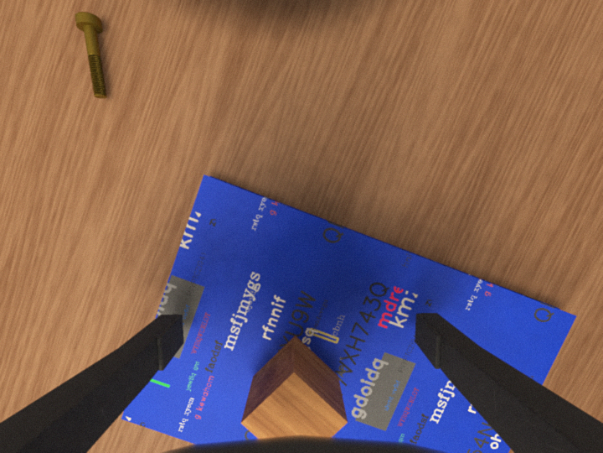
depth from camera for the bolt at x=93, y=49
12.6 centimetres.

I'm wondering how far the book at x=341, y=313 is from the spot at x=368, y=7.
13.8 centimetres.

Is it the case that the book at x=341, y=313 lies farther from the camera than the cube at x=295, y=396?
Yes.

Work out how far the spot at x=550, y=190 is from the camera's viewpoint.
14.0 centimetres.

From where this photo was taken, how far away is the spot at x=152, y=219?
14.1 centimetres.

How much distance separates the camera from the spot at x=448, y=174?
13.9 centimetres.

